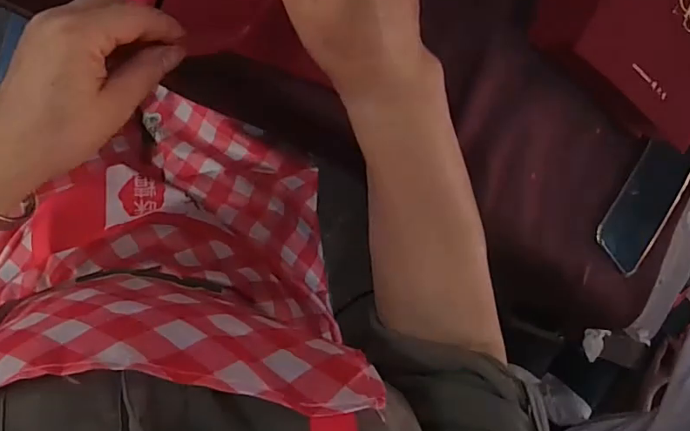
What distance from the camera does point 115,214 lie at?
41.9 cm

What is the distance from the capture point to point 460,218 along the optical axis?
310 mm

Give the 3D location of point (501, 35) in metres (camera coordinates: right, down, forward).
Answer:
(0.123, -0.128, 0.370)

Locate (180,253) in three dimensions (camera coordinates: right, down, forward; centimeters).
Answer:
(-12.2, 2.8, 38.3)

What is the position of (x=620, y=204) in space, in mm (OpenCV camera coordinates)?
(254, -9, 437)

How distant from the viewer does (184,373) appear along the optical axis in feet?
0.614

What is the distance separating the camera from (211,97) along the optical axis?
15.58 inches

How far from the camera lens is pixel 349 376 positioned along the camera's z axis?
0.233 m

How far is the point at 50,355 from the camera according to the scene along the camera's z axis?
6.95 inches

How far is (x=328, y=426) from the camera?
201 mm

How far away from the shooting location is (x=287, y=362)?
22.8 cm

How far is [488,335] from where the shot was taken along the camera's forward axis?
334mm
